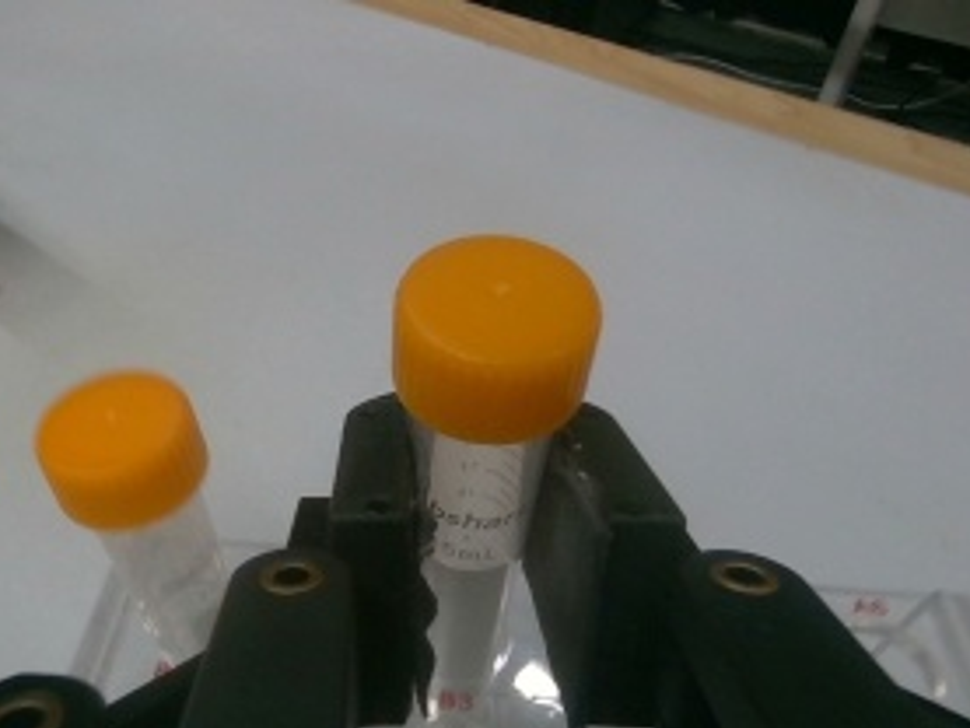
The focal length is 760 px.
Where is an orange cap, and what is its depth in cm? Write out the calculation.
Position in the image: (495, 302)
Edges: (491, 443), (503, 237)
Span in pixels = √((503 - 491)² + (443 - 237)²) = 206 px
Real span ≈ 1.8 cm
Depth = focal length × real span / span in pixels = 760 × 1.8 / 206 = 6.6 cm
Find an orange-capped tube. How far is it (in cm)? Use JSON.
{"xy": [124, 449], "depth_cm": 9.7}
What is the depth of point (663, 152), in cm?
38.4
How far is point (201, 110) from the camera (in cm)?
41.9
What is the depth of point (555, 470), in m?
0.077
